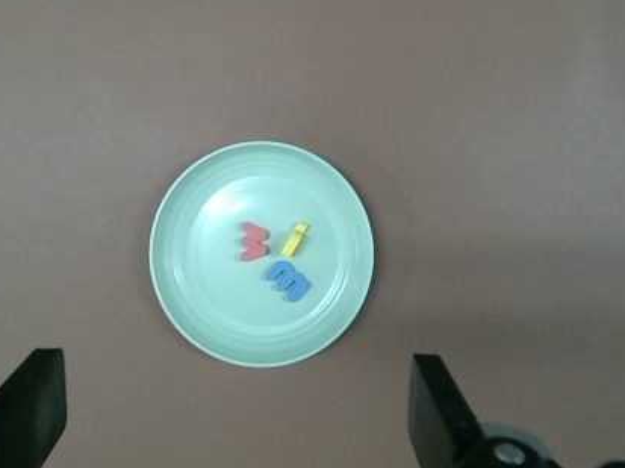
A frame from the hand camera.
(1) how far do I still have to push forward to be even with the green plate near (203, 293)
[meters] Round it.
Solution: 0.37
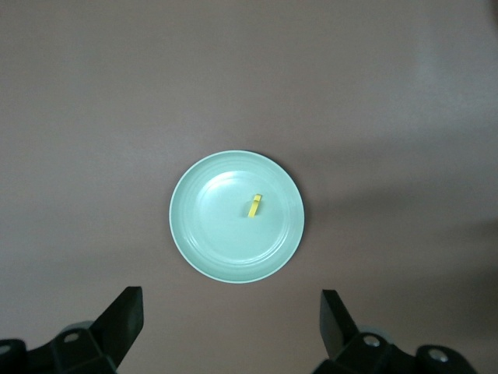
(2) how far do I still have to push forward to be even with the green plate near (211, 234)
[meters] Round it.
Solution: 0.30
